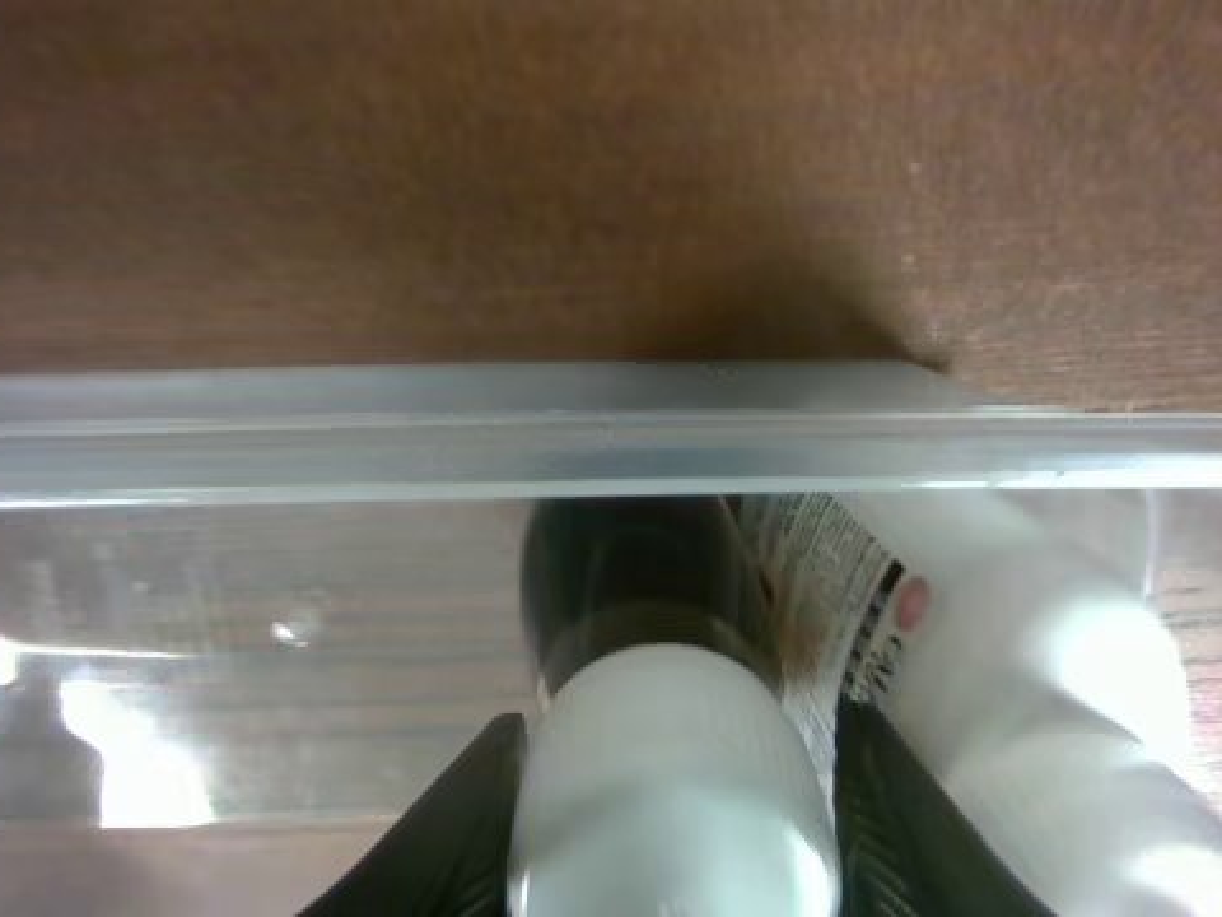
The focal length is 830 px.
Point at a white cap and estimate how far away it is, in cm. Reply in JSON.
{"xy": [670, 811], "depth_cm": 6.9}
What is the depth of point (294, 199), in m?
0.17
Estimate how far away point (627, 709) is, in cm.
7.8
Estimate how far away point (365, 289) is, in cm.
17.0
